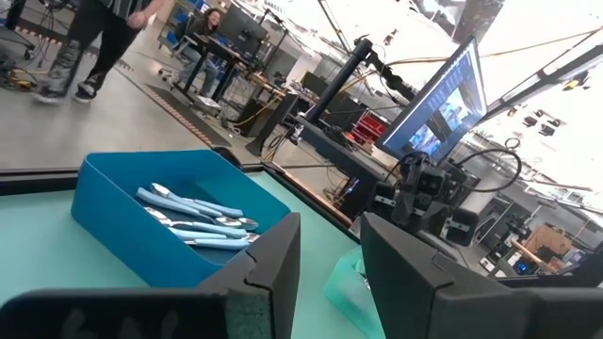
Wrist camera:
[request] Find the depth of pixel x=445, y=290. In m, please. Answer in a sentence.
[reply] Relative to the camera, pixel x=445, y=290 sits at a depth of 0.06m.
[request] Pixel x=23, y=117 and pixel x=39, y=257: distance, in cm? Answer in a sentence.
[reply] As the crow flies, pixel x=23, y=117 to pixel x=39, y=257 is 239cm.
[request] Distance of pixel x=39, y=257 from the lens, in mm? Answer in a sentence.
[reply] Pixel x=39, y=257 appears at a camera distance of 262mm.
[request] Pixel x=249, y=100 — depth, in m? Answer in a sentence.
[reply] Pixel x=249, y=100 lies at roughly 4.78m from the camera.
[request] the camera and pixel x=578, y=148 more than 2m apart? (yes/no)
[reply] Yes.
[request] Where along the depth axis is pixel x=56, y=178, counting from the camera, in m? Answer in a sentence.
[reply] Measured from the camera, pixel x=56, y=178 is 0.33m away.
